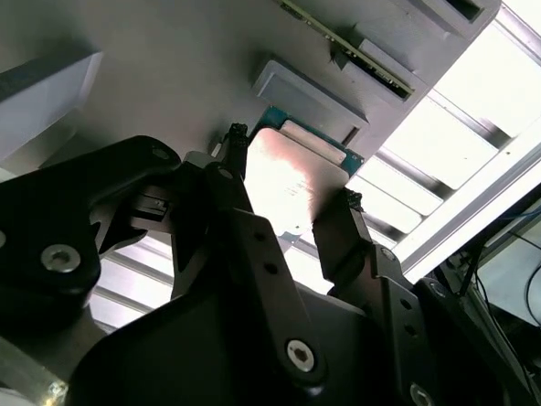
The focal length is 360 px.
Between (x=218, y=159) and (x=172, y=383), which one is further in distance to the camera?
(x=218, y=159)

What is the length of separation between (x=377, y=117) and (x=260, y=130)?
78mm

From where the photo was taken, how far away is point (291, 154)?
0.138 metres

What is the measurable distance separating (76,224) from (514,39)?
199 mm

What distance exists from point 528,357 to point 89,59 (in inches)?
79.54

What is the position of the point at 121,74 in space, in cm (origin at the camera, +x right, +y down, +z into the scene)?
(-7.2, -6.2, 17.3)

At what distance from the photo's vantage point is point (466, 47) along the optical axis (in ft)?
0.541

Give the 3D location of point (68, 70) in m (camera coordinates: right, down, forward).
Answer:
(-0.084, -0.055, 0.147)

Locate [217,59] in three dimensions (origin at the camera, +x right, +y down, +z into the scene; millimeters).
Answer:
(-25, -67, 169)

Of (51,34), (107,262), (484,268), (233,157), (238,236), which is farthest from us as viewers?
(484,268)

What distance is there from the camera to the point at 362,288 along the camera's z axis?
10.7 cm

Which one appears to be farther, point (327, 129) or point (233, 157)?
point (327, 129)

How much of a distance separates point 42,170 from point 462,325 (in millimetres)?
110

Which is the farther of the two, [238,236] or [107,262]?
[107,262]

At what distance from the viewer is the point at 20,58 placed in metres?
0.169

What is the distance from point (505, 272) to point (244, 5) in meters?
1.359

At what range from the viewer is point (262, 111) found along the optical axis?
0.182 m

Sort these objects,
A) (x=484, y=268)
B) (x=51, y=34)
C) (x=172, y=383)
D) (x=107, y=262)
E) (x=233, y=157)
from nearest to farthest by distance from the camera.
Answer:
(x=172, y=383), (x=233, y=157), (x=51, y=34), (x=107, y=262), (x=484, y=268)

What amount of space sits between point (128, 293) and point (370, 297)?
222 mm

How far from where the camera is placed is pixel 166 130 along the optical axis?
189 mm

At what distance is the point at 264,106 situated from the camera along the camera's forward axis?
0.181m

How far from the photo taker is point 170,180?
0.343 ft

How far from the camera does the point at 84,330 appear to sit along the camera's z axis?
6.3cm
